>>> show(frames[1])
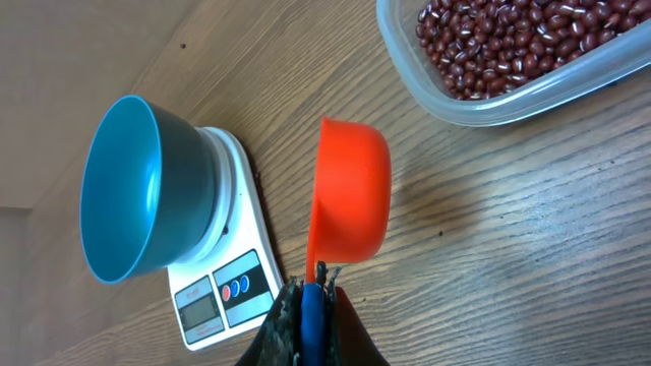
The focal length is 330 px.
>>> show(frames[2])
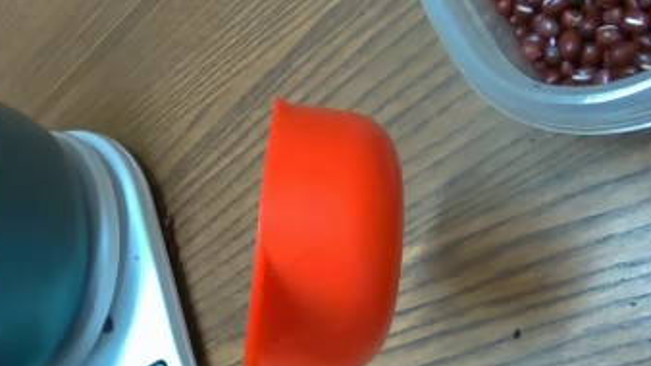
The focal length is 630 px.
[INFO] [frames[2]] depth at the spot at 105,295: 30 cm
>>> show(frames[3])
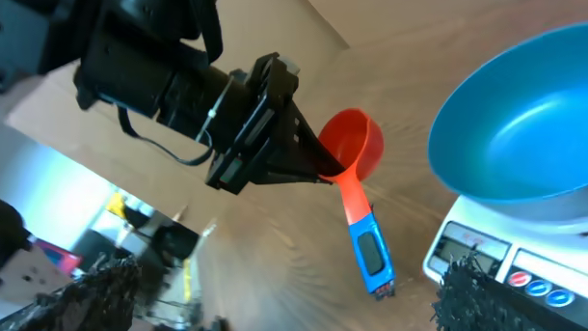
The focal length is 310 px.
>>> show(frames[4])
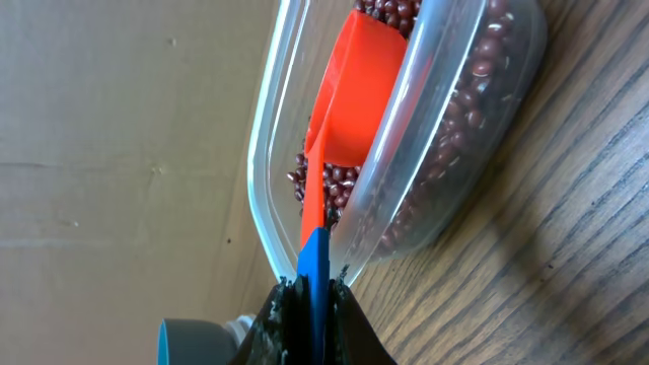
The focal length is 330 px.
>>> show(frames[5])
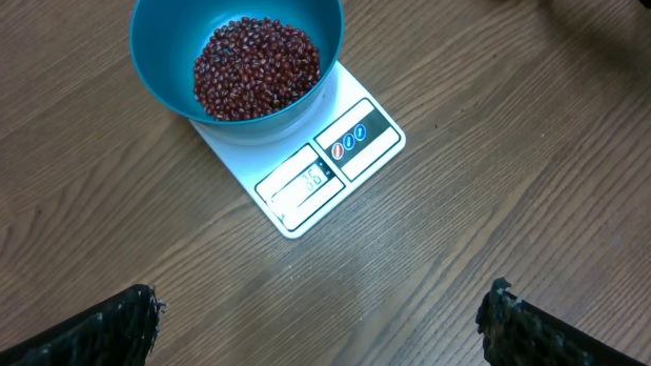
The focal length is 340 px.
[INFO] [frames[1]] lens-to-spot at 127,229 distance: 35 cm
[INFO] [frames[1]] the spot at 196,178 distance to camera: 28 cm
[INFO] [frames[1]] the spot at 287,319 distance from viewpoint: 7 cm
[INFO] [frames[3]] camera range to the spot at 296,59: 102 cm
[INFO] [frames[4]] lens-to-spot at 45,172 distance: 43 cm
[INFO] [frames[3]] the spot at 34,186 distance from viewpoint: 232 cm
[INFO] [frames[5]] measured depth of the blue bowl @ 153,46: 28 cm
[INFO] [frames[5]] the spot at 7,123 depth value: 36 cm
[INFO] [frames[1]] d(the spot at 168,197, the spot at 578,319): 27 cm
